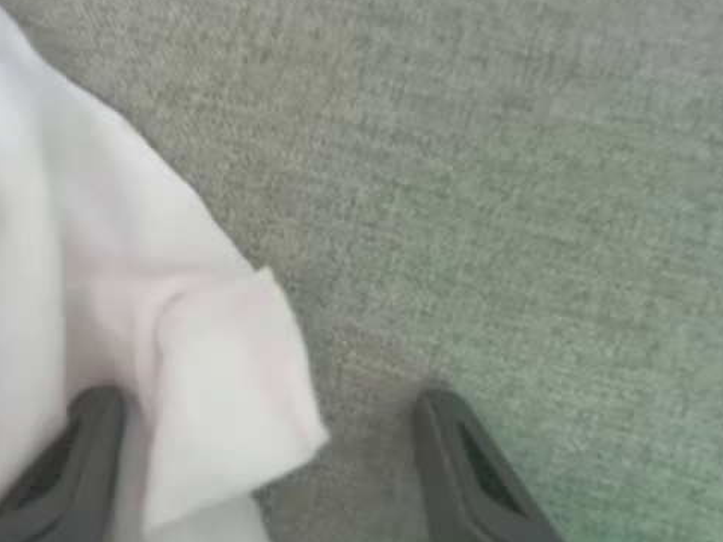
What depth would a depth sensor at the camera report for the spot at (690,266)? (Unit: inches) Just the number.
4
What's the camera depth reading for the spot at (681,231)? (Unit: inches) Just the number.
5
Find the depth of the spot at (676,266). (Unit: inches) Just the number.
4
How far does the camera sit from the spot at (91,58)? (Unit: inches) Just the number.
5
